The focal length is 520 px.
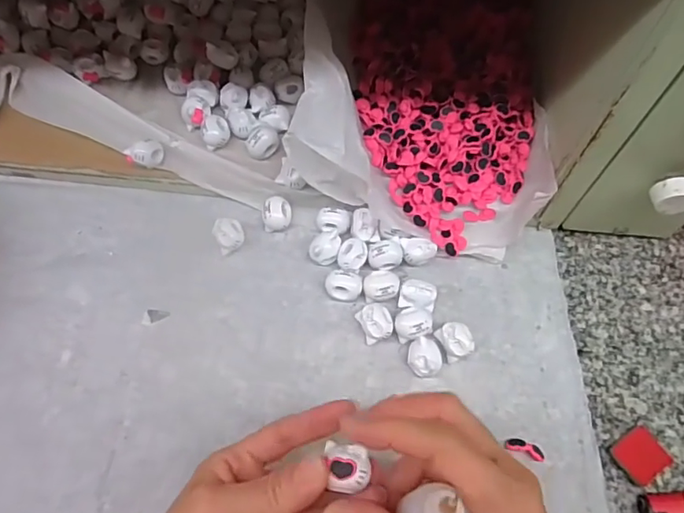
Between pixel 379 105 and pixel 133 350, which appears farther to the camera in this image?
pixel 379 105

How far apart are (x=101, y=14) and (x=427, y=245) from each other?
340mm

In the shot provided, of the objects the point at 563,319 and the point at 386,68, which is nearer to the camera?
the point at 563,319

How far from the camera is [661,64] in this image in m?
0.268

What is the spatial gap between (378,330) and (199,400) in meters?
0.126

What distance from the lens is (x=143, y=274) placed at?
0.384 m

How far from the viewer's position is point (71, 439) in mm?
328

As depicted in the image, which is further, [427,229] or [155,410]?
[427,229]

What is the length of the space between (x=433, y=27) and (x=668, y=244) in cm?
26.2

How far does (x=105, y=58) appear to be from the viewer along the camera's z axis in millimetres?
435

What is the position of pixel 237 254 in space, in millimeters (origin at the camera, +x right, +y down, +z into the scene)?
(-78, -1, 392)

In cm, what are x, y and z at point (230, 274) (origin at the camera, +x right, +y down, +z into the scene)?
(-8.2, 1.3, 38.5)

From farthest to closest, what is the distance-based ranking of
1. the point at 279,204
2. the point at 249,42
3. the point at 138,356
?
1. the point at 249,42
2. the point at 279,204
3. the point at 138,356

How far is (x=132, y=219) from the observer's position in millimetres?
406

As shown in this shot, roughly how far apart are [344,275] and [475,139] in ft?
0.477

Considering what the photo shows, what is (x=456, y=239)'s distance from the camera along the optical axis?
39.2 centimetres

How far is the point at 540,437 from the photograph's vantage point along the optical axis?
1.120ft

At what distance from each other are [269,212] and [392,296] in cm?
11.0

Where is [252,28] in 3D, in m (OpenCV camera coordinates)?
(-0.078, -0.198, 0.457)

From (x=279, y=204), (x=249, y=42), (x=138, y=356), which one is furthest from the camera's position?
(x=249, y=42)

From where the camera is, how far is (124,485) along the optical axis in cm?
31.8

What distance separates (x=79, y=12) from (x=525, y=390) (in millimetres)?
462

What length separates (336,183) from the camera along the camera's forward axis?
37.5cm
